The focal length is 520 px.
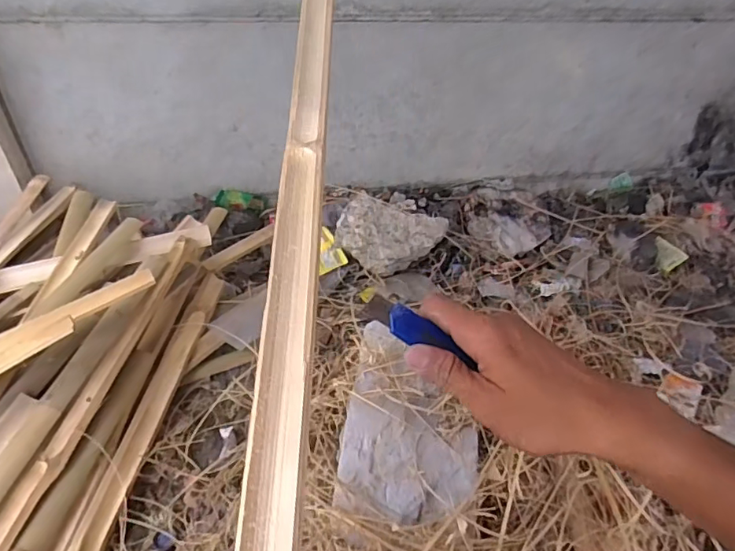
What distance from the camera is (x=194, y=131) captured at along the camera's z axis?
3.525 ft

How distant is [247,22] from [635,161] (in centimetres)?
98.3

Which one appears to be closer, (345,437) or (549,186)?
(345,437)

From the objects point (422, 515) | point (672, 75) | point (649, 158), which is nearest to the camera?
point (422, 515)

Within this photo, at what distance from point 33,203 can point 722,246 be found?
1.53 meters

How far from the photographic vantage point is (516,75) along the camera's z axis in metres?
1.13

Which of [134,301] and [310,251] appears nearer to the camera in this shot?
[310,251]

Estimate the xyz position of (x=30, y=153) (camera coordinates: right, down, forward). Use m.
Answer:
(-0.664, -0.239, 1.027)

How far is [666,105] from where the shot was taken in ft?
4.06

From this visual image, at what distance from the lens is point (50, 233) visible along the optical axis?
1035mm

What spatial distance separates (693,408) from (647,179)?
677mm

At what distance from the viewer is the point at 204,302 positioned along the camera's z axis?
94.8 centimetres

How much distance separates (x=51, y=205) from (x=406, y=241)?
0.72m

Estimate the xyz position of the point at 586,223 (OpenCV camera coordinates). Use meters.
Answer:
(0.542, -0.129, 1.289)

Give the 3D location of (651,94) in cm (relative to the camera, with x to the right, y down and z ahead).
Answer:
(66.1, -42.1, 121.1)

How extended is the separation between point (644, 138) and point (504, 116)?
0.38m

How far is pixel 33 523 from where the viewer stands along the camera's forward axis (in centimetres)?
65.1

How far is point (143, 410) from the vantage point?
79.9 centimetres

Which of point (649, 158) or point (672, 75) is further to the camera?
point (649, 158)

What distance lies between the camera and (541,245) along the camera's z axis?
121.7cm

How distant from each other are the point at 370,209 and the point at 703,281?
76.6 centimetres

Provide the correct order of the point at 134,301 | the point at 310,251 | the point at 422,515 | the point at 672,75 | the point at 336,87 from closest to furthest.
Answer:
1. the point at 310,251
2. the point at 422,515
3. the point at 134,301
4. the point at 336,87
5. the point at 672,75

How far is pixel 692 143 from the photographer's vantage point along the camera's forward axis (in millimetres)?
1314
